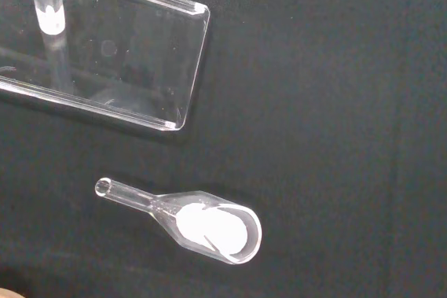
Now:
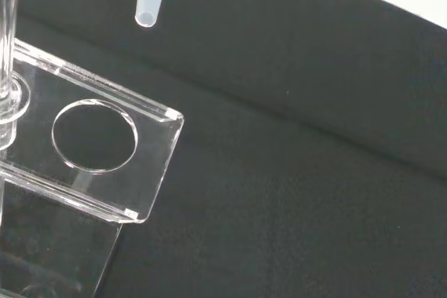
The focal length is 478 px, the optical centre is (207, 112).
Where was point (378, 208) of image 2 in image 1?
out of view
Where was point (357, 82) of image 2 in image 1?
out of view
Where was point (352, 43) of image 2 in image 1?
out of view
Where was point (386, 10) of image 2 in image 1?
out of view
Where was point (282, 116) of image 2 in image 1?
out of view
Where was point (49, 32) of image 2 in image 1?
out of view
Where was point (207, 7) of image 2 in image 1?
out of view
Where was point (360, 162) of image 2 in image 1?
out of view
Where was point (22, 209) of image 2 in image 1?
[88, 6]
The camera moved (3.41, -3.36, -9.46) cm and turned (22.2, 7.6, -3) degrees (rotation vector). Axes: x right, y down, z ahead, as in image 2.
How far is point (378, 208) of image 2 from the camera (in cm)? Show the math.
Match in image 1: out of view, so can't triangulate
Depth by eye ~ 56.7 cm
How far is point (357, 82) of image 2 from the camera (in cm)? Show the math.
Match in image 1: out of view, so can't triangulate
Depth by eye ~ 68.3 cm
